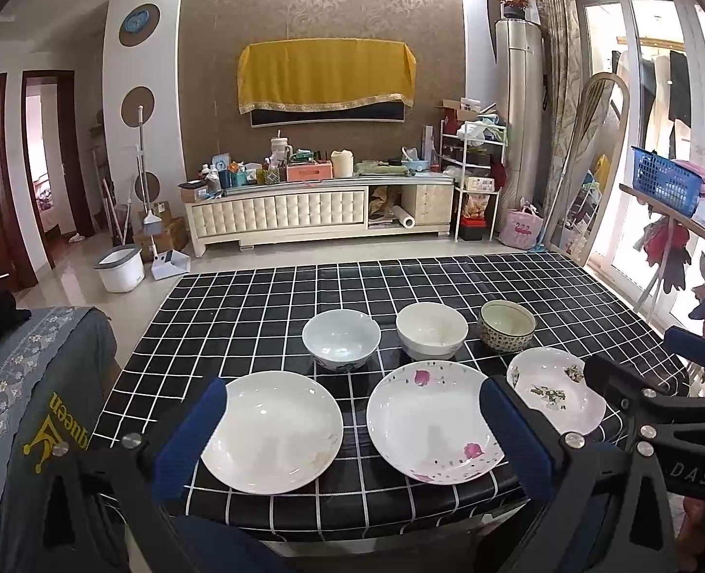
Of the black-and-white checked table at [259, 302] and the green-sprig plate at [554, 390], the one nearer the lens is the green-sprig plate.
In the comparison between the plain white plate at [274, 429] and the cream bowl at [431, 330], the closer to the camera is the plain white plate.
As the crow flies, the plain white plate at [274, 429] to the cream bowl at [431, 330] is two hundred ninety millimetres.
The pink-flower plate at [432, 422] is at a depth of three hundred forty millimetres.
In camera coordinates, the pale blue bowl at [341, 340] has a depth of four hundred fifty-six millimetres.
Seen from the camera, of pixel [467, 414] and pixel [441, 471] the further one is pixel [467, 414].
Weighing pixel [260, 274] against pixel [533, 438] for camera distance, the nearer is pixel [533, 438].
